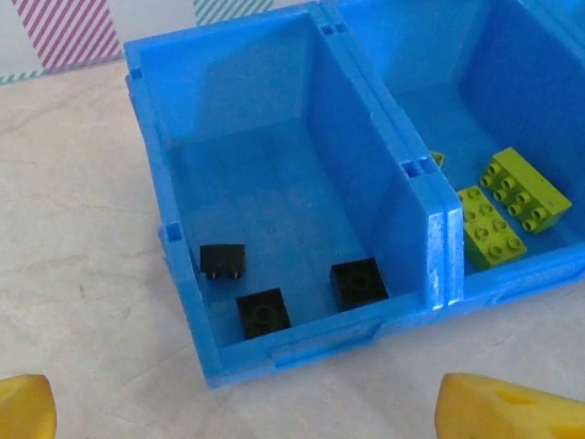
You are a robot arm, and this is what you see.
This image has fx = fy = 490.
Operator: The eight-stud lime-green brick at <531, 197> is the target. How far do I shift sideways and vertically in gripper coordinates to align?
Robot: Right 0.218 m, down 0.072 m
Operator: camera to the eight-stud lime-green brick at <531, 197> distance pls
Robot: 0.360 m
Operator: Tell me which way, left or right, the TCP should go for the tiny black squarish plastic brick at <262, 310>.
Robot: Right
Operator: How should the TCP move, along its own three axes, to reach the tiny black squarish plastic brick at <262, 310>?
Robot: Right 0.015 m, down 0.129 m, forward 0.203 m
